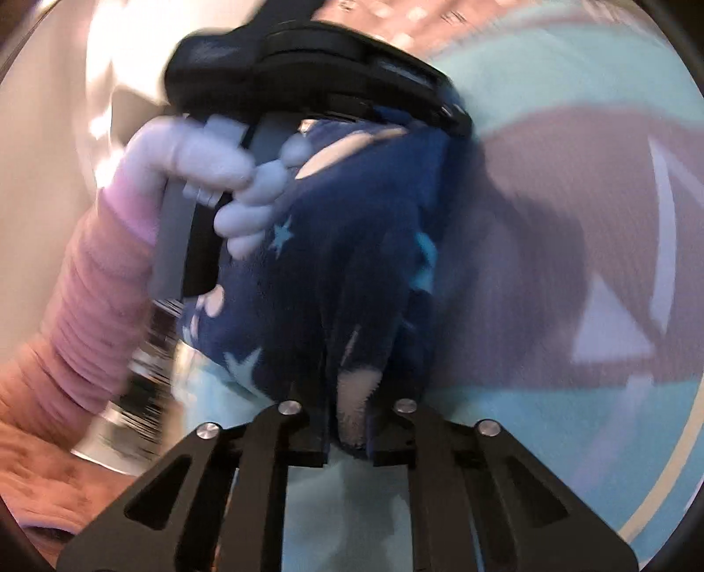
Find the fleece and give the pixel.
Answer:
(352,273)

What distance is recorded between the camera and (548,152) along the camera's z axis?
97mm

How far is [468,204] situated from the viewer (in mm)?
126

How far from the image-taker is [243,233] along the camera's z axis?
128 mm

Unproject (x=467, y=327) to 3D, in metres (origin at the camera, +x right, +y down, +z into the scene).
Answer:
(0.048, 0.016, 0.101)

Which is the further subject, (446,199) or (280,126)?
(446,199)

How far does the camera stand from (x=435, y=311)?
0.118 meters

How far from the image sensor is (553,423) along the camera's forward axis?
0.057 meters

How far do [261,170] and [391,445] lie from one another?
122mm

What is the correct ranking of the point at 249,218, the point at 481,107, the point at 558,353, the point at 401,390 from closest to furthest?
the point at 558,353 < the point at 401,390 < the point at 249,218 < the point at 481,107

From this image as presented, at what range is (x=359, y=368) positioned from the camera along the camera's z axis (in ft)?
0.326

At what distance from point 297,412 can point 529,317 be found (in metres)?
0.086

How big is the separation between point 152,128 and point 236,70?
5.2 cm

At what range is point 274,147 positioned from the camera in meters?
0.114

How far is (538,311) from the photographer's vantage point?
7.7 cm

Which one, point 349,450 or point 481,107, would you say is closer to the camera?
point 349,450

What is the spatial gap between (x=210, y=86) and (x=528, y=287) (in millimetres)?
142

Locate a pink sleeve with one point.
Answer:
(101,308)

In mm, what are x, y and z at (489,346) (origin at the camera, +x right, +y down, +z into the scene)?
(52, 22, 89)
